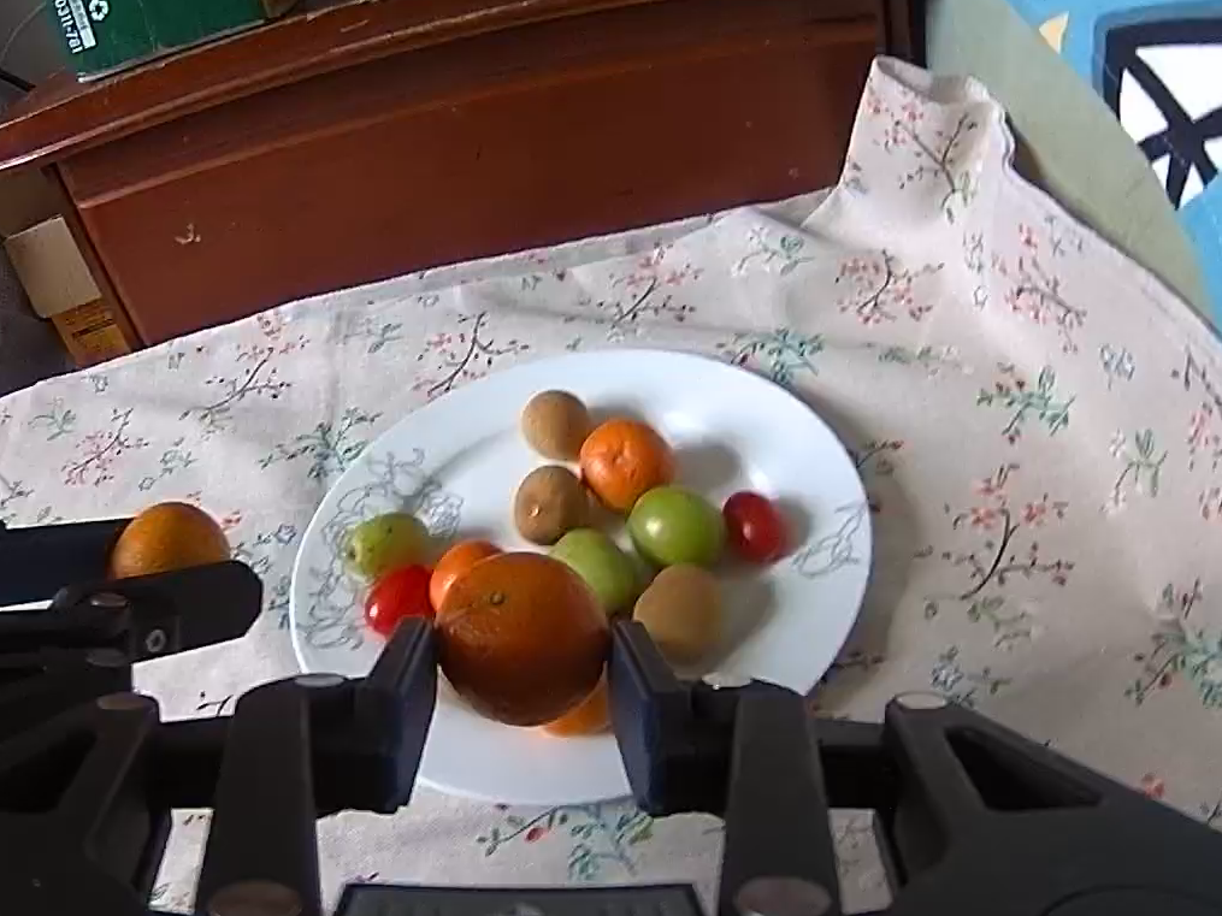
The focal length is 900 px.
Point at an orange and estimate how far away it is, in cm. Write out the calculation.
Position in the image: (518, 628)
Opposite edges: (459, 576), (582, 699)
Size in the image = √((582 - 459)² + (699 - 576)²) = 174 px
True size ≈ 2.8 cm
Depth = focal length × true size / size in the image = 900 × 2.8 / 174 = 14.5 cm
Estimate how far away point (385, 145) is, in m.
0.42
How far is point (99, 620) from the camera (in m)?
0.15
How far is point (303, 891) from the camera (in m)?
0.06
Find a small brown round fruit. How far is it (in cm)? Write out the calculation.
Position in the image: (552, 503)
Opposite edges: (515, 525), (580, 483)
Size in the image = √((580 - 515)² + (525 - 483)²) = 77 px
True size ≈ 2.7 cm
Depth = focal length × true size / size in the image = 900 × 2.7 / 77 = 31.6 cm
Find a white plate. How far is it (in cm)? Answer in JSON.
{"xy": [452, 465], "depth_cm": 36.5}
